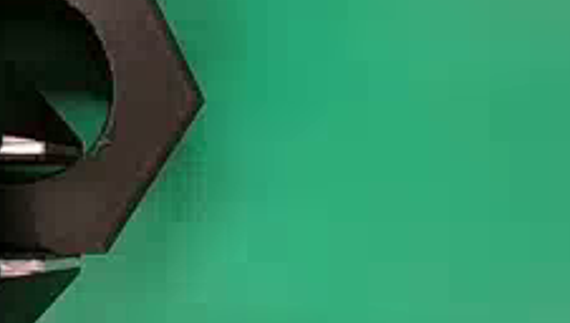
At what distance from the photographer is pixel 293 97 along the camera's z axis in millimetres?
284

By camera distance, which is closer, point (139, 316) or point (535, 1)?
point (139, 316)

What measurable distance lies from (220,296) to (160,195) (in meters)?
0.061

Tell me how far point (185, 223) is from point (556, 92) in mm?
223

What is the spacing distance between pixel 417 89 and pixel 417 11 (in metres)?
0.041

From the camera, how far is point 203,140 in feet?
0.903

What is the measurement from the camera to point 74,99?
256mm

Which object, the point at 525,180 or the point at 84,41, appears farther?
the point at 525,180

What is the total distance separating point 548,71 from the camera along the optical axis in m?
0.312

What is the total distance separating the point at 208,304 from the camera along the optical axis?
281 mm

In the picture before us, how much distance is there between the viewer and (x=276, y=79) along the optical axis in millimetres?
281

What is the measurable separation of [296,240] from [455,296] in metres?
0.103

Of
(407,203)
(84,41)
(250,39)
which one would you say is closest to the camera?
(84,41)

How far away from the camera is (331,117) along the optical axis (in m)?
0.289

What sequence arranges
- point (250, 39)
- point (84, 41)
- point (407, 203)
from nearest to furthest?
point (84, 41), point (250, 39), point (407, 203)

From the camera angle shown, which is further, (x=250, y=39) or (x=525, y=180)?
(x=525, y=180)

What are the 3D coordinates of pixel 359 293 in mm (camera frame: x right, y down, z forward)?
(41, 74, 298)

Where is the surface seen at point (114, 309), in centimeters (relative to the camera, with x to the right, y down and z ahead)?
(-8.6, 7.5, 27.1)

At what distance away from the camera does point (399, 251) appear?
0.989ft

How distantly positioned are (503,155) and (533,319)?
10.5cm

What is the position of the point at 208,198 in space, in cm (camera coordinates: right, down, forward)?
(-3.9, 1.9, 27.7)

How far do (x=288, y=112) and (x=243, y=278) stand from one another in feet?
0.295

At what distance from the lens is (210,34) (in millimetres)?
273
